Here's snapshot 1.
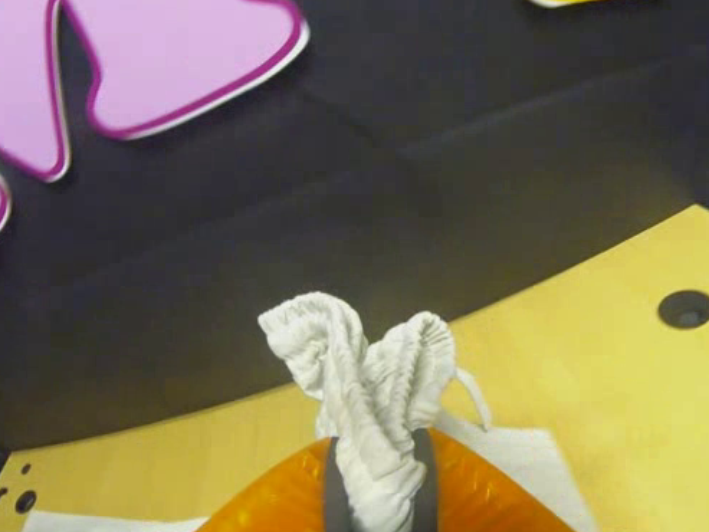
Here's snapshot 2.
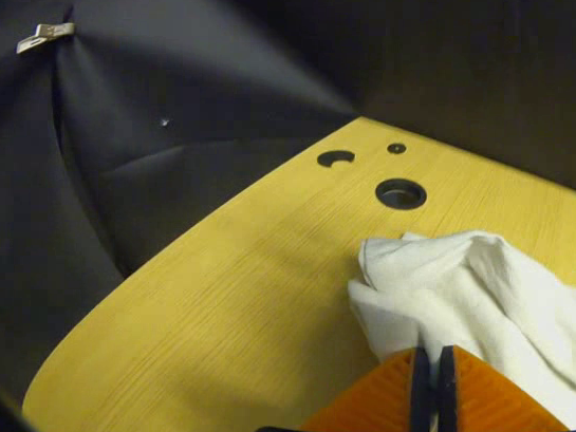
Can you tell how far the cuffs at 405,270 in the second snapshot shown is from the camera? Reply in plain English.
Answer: Looks like 178mm.
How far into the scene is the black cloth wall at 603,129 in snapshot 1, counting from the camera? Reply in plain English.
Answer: 379mm.
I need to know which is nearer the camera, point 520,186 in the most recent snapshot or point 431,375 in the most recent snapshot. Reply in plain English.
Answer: It looks like point 431,375 in the most recent snapshot is nearer.
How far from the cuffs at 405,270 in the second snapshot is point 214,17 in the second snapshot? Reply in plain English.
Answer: About 439mm.
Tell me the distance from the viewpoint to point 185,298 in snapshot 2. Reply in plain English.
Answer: 269mm.
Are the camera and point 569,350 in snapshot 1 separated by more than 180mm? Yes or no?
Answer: Yes
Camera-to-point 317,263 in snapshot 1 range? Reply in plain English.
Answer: The camera is 425mm from point 317,263 in snapshot 1.
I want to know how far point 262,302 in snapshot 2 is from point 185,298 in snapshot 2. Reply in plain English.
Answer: Just about 69mm.
